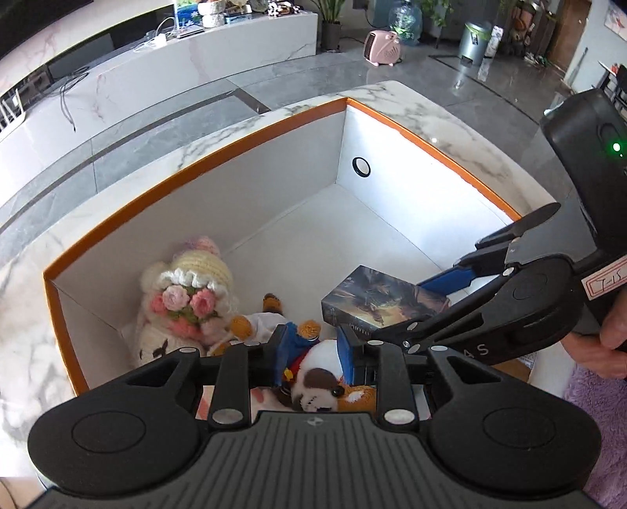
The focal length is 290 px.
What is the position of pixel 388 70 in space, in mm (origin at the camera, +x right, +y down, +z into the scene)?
(453, -1166, 1473)

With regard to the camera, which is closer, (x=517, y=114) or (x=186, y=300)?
(x=186, y=300)

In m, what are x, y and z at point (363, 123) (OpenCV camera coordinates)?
(0.046, -0.129, 0.250)

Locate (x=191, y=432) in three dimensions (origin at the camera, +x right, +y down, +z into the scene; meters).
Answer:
(-0.026, 0.036, 0.050)

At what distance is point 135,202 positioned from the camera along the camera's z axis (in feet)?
0.565

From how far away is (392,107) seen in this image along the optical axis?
0.457 m

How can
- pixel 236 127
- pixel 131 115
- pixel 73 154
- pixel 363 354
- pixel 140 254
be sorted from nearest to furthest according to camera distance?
pixel 363 354 < pixel 140 254 < pixel 236 127 < pixel 73 154 < pixel 131 115

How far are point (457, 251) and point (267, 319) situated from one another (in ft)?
0.589

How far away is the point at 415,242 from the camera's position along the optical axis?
0.293 metres

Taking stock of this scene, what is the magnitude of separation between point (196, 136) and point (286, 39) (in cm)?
90.3

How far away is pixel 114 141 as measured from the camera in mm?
1038

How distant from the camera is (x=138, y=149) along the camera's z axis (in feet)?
3.284

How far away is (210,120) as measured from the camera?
3.606 feet

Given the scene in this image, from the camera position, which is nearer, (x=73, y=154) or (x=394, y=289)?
(x=394, y=289)

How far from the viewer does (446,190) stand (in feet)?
0.726

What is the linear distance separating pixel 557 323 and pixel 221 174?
0.229 meters

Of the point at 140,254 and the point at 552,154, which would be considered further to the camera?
the point at 552,154

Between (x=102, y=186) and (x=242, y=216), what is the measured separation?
1.014 metres

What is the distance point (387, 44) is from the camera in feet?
4.484

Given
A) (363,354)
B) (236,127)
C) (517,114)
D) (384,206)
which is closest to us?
(363,354)

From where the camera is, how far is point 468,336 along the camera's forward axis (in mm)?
103

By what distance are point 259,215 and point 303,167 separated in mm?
64

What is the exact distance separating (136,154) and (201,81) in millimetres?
605
